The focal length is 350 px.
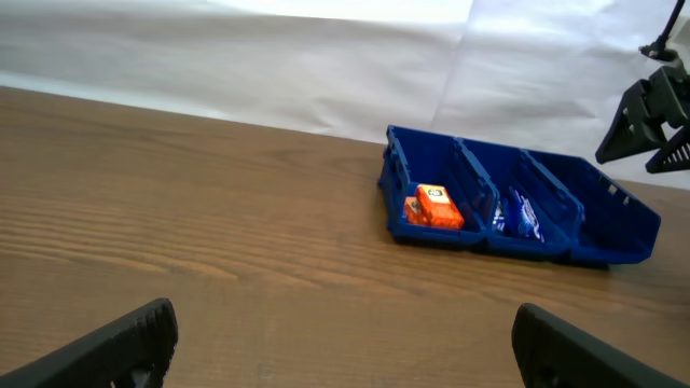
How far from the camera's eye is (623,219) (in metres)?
0.415

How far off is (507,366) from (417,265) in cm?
12.1

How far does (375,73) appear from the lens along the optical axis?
548mm

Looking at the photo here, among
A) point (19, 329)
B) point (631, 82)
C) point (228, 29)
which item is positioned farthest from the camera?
point (631, 82)

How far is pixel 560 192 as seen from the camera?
39.7 centimetres

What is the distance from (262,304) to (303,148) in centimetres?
31.0

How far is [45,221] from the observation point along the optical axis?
0.330 m

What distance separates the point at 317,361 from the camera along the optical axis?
0.854 ft

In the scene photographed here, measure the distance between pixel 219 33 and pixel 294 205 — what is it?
299mm

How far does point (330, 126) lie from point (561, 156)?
1.162 feet

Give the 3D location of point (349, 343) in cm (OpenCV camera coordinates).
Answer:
(1.0, 11.8, 27.8)

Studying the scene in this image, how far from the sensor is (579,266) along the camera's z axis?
0.417m

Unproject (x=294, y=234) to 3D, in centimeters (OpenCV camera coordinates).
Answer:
(-4.6, 4.3, 37.8)

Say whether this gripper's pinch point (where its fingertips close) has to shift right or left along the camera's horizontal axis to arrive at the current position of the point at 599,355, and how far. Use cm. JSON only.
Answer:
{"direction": "right", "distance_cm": 5.0}

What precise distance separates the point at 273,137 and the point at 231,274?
30.4cm

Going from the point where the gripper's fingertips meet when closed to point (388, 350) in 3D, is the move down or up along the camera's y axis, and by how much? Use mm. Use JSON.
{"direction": "down", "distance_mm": 89}

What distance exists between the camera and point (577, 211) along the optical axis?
37.4 centimetres

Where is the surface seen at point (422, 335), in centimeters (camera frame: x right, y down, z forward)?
(7.2, 12.0, 29.6)

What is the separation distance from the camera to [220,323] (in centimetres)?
27.3

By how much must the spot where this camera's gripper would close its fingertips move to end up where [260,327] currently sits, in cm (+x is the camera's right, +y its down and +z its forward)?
(-6.2, 6.9, 18.1)

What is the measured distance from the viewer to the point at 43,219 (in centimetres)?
33.2

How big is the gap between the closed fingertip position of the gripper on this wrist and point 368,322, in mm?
216

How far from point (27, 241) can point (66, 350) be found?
324 mm

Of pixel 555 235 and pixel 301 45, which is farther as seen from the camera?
pixel 301 45

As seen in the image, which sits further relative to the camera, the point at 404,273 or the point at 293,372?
the point at 404,273

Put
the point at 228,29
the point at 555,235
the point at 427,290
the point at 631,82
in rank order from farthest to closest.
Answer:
the point at 631,82
the point at 228,29
the point at 555,235
the point at 427,290

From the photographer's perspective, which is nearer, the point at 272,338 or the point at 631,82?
the point at 272,338
